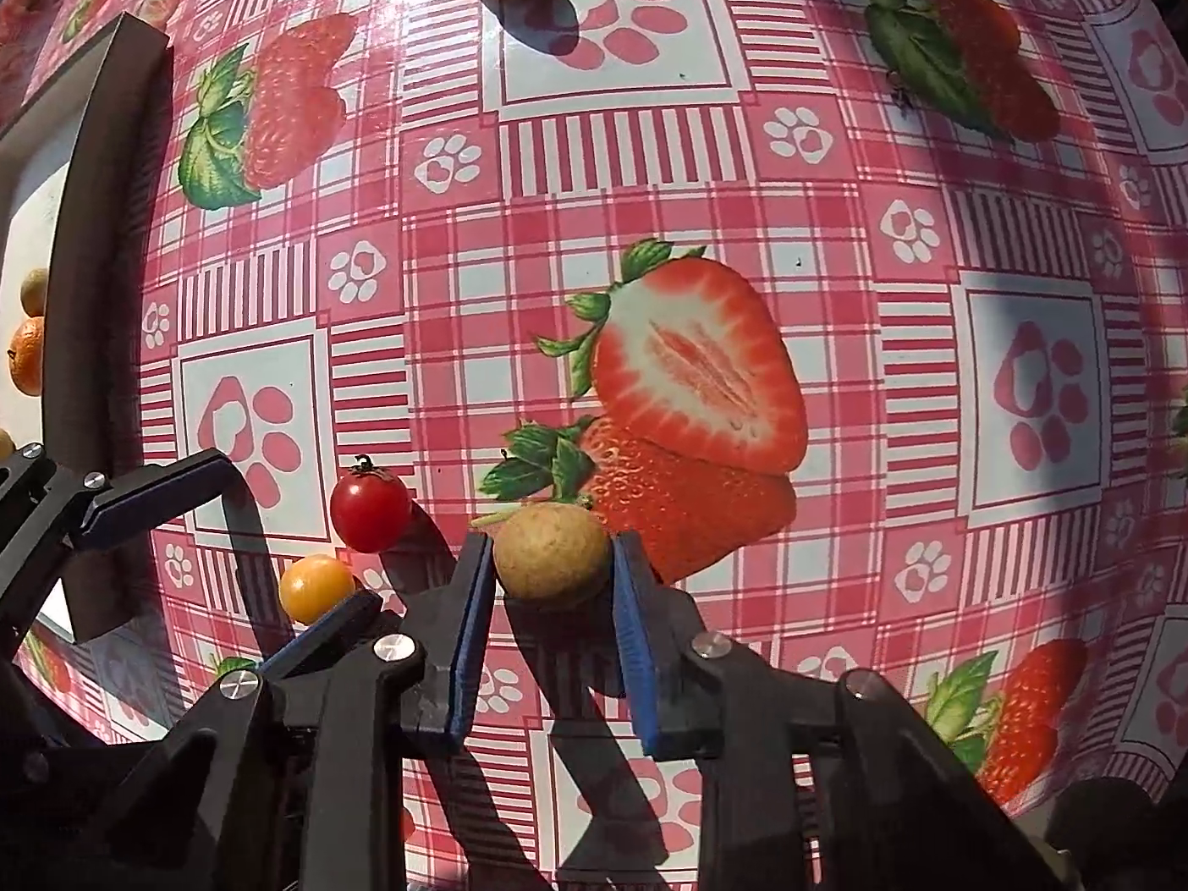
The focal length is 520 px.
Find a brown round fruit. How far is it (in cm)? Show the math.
Pixel: (550, 552)
Opposite edges: (493, 554), (609, 554)
Size in pixels = 609 - 493 = 116 px
Physical size ≈ 2.5 cm
Distance = focal length · physical size / size in pixels = 520 · 2.5 / 116 = 11.2 cm
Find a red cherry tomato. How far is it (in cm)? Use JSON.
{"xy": [371, 503], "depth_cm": 12.0}
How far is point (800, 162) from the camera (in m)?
0.114
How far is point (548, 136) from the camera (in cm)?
12.6
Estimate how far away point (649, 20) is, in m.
0.119
